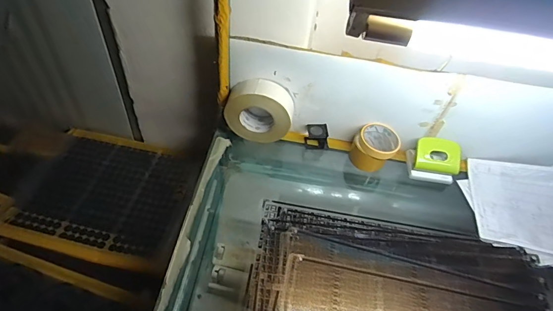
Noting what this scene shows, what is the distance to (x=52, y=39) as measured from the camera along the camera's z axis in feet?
2.88

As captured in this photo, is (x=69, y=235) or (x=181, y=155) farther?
(x=181, y=155)

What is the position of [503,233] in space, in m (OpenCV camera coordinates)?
(0.473, 0.164, 0.736)

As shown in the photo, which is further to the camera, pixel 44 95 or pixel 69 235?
pixel 44 95

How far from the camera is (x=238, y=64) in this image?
2.461 feet

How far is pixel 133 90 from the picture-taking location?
0.93m

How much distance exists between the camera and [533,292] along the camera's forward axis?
0.67 meters

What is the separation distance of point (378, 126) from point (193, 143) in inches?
20.47

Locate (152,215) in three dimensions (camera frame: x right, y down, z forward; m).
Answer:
(-0.328, 0.158, 0.932)

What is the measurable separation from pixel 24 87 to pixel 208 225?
0.68 meters

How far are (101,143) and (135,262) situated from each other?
0.41 metres

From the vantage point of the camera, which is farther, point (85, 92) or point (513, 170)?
point (85, 92)

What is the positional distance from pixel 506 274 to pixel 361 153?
0.36 meters

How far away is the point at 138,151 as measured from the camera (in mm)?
1070

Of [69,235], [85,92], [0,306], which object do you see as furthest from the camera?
[85,92]

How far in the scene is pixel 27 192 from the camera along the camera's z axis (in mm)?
938

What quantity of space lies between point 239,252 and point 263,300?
232 millimetres

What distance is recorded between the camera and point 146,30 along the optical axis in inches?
30.70

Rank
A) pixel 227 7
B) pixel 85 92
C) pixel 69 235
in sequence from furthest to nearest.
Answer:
pixel 85 92 > pixel 69 235 > pixel 227 7

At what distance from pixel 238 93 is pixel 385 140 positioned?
13.99 inches

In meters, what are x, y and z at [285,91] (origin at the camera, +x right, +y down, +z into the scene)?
(0.019, -0.143, 0.784)

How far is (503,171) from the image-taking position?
2.737 ft

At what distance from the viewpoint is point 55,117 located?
3.492 ft
